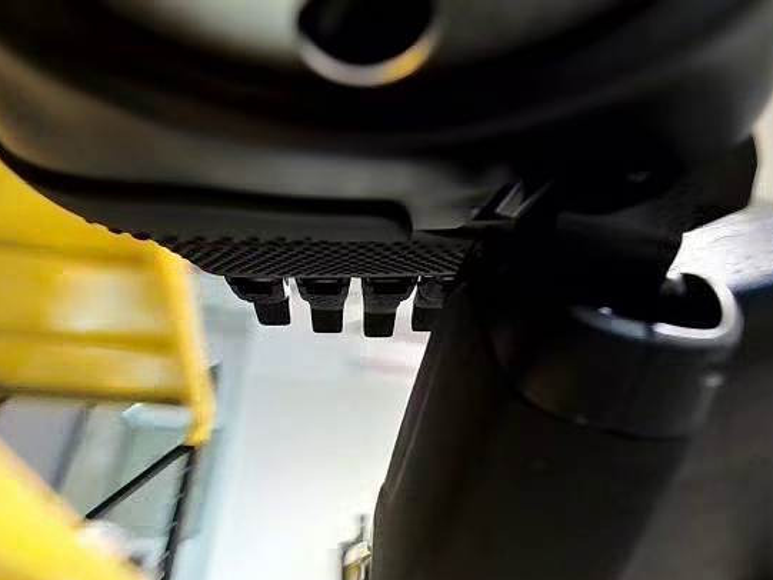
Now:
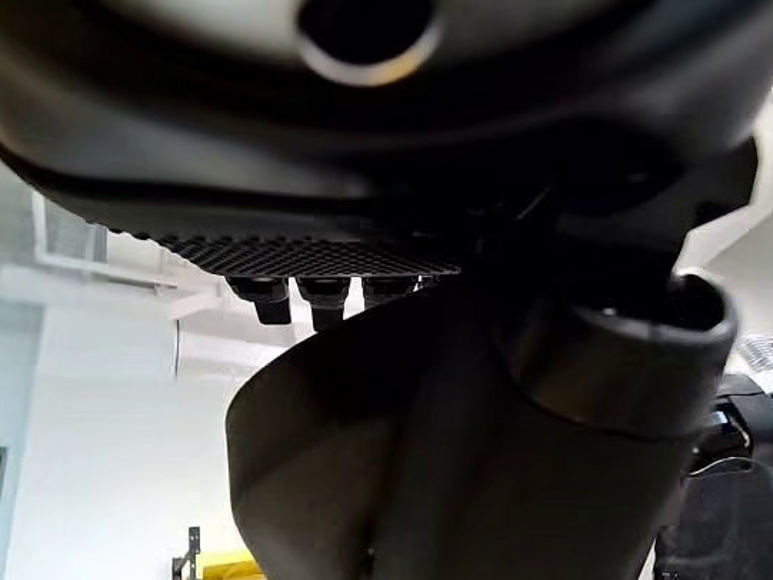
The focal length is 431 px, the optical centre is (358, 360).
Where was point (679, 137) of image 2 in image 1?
on the gripper
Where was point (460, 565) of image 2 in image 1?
on the gripper
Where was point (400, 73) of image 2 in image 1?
on the gripper
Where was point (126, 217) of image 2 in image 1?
on the gripper
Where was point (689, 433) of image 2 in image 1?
on the gripper
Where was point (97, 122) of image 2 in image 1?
on the gripper
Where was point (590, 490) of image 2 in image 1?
on the gripper
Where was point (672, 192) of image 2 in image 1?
on the gripper
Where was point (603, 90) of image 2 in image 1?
on the gripper
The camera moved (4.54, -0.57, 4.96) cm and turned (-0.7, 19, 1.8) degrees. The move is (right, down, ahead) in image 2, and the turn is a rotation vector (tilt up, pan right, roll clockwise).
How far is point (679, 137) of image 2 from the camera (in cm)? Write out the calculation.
Same point in image 1: it moves with the camera, so can't triangulate
Estimated depth ≈ 5.1 cm
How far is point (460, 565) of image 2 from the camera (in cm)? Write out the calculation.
Same point in image 1: it moves with the camera, so can't triangulate
Estimated depth ≈ 6.6 cm
